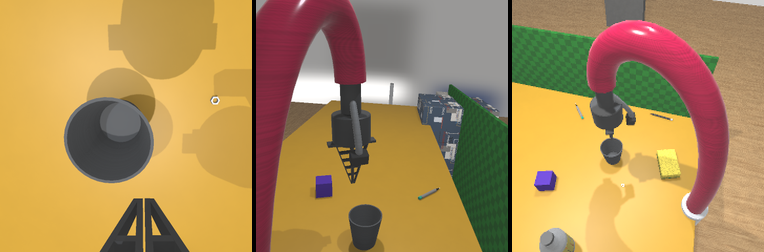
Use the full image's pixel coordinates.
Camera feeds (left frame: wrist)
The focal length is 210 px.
Depth comparison of the spot at [111, 86] and the spot at [122, 209]: the farther is the spot at [122, 209].
The Euclidean distance from the spot at [122, 209] to the spot at [44, 49] measures 0.246 meters.
In camera coordinates, the nut near [217, 100] has a depth of 0.253 meters.
In this image, the depth of the spot at [47, 49] is roughly 0.265 meters.
From the viewpoint of this photo, the cup near [108, 139] is 0.277 meters away.
The estimated depth of the spot at [44, 49] from the camera is 0.265 meters.
Looking through the camera, the spot at [237, 153] is about 0.270 meters away.
